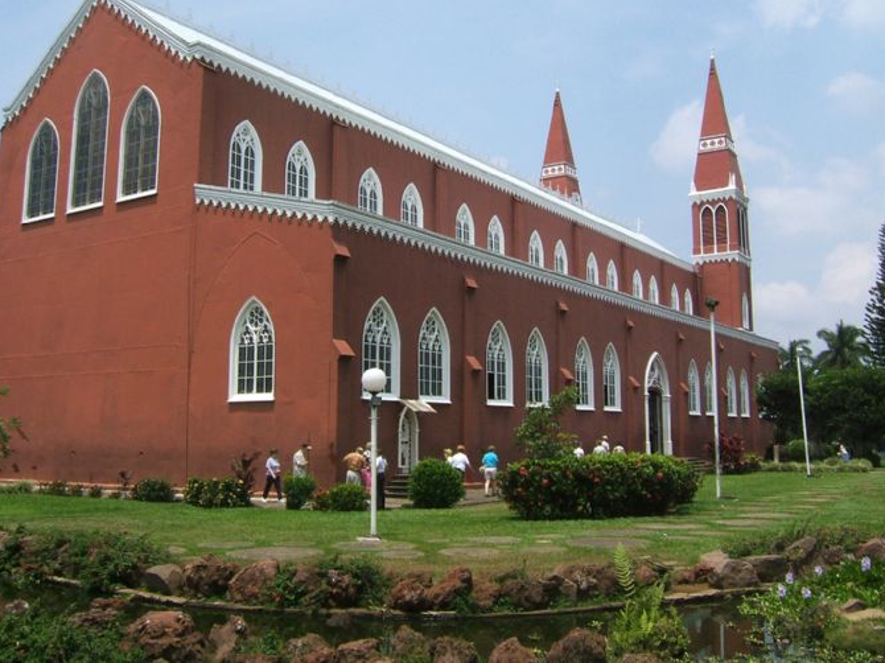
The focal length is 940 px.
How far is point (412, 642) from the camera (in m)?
7.199
